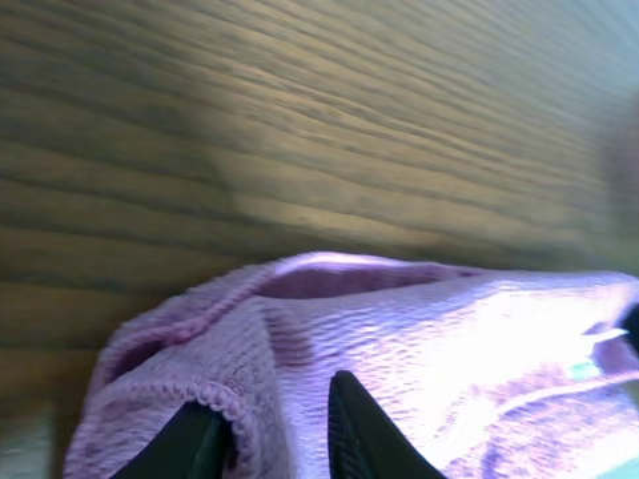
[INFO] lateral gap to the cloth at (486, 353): Right 8.6 cm
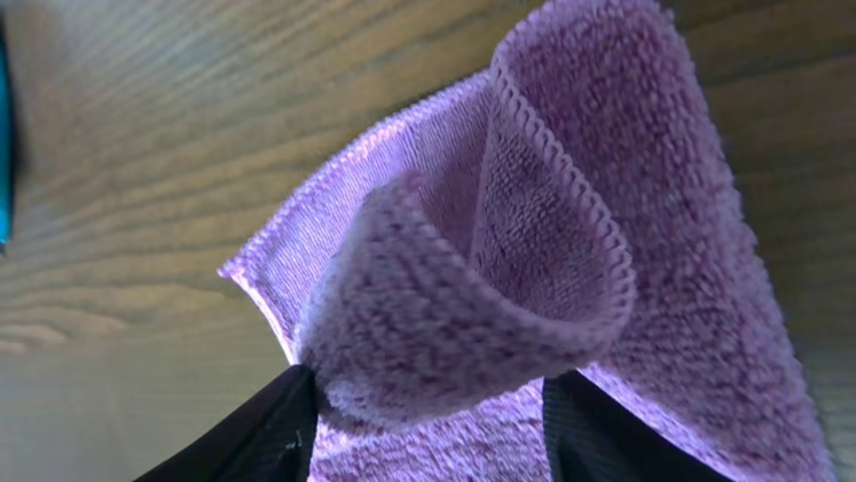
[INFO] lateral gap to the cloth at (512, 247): Right 2.1 cm
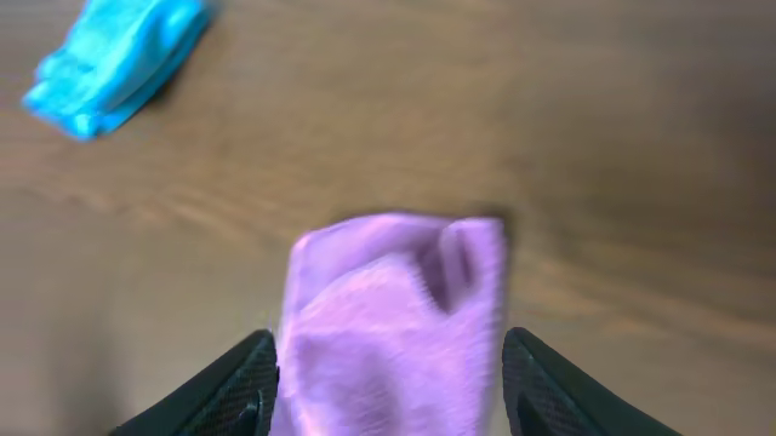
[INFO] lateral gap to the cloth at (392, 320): Right 0.4 cm
